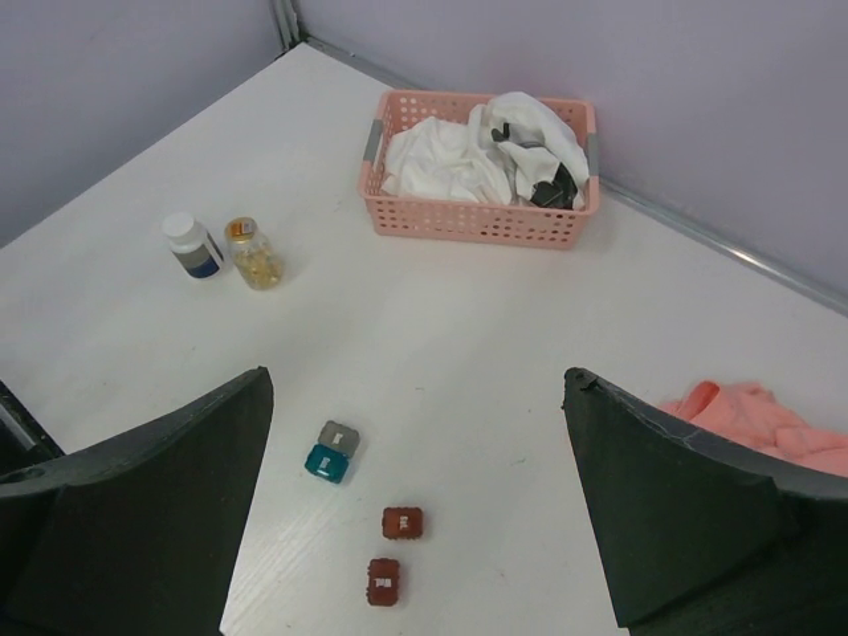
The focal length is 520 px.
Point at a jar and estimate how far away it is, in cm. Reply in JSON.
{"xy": [255, 257], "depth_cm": 62.0}
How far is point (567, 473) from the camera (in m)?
0.54
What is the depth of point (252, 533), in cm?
52.4
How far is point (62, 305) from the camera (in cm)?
67.1
